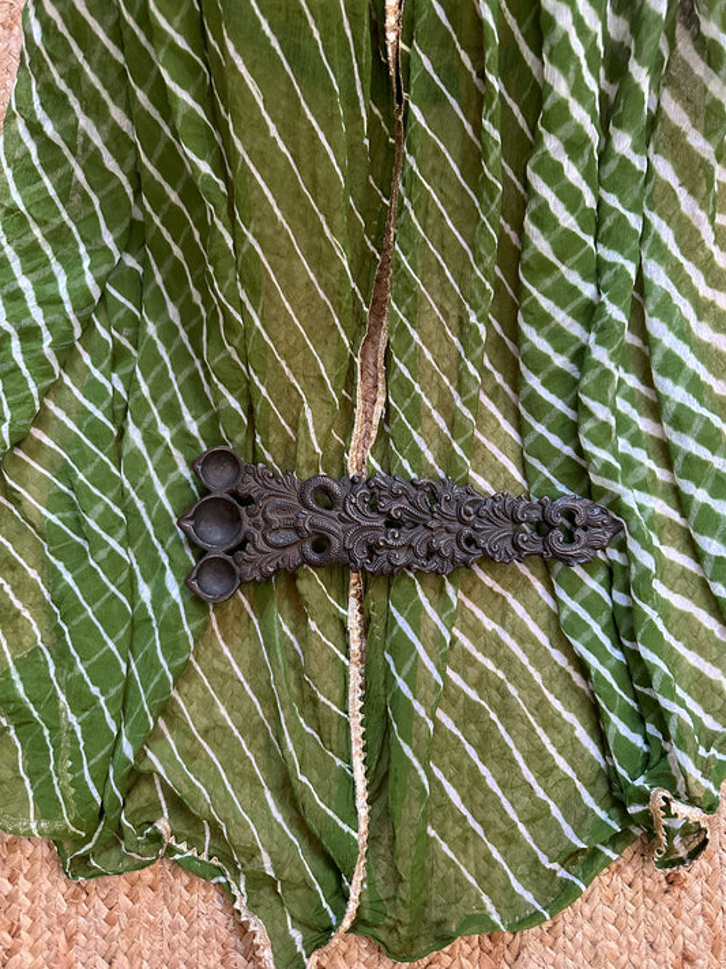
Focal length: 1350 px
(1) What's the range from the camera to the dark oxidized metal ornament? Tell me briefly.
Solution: Roughly 0.917 m from the viewpoint.
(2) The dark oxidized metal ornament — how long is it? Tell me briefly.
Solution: Roughly 0.300 m.
